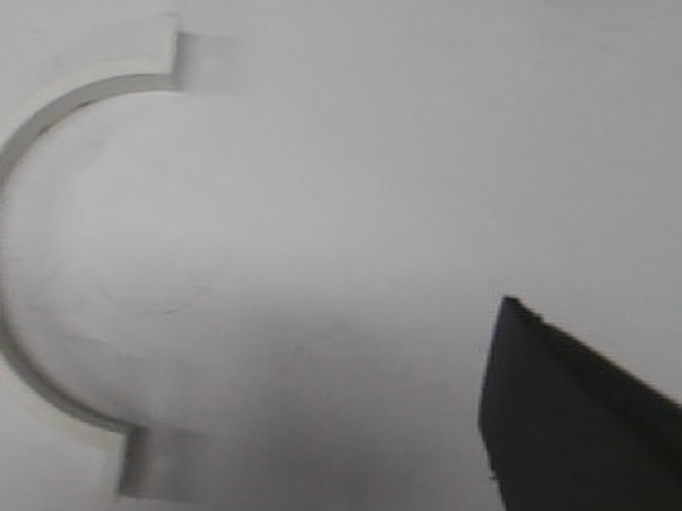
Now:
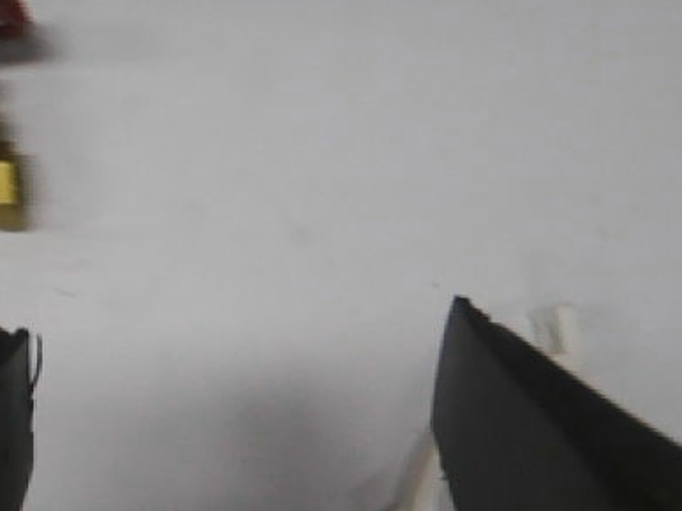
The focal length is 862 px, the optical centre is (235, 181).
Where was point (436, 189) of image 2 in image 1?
out of view
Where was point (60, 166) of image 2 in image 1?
out of view
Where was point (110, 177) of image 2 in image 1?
out of view
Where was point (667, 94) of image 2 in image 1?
out of view
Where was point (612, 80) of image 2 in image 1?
out of view
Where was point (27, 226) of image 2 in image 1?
out of view
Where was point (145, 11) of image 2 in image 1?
out of view
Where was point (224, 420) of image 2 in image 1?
out of view
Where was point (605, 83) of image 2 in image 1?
out of view
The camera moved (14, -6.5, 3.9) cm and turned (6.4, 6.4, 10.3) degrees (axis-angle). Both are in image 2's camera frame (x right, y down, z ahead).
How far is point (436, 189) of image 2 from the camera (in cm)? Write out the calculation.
Same point in image 1: out of view, so can't triangulate
Depth by eye ≈ 29.6 cm
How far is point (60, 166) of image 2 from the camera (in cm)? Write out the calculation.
Same point in image 1: out of view, so can't triangulate
Depth by eye ≈ 28.7 cm
